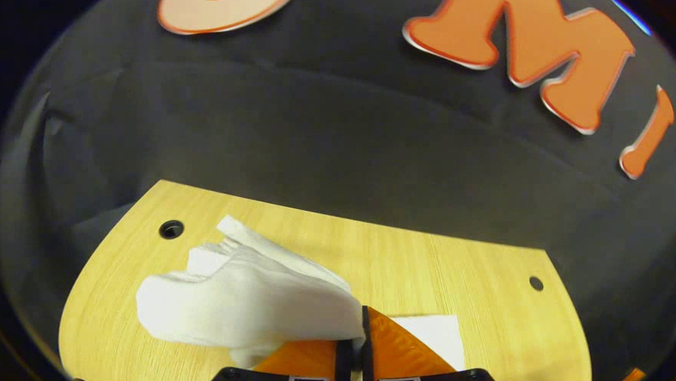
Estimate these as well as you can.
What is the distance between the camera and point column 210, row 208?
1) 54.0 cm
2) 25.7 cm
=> 1
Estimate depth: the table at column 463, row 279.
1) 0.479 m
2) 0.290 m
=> 1
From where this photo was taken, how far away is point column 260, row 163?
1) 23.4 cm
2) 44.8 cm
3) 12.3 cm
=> 2
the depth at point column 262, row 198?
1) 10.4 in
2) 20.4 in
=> 2
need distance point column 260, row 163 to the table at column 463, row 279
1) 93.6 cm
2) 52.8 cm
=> 2
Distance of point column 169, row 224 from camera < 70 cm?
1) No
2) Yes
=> 2
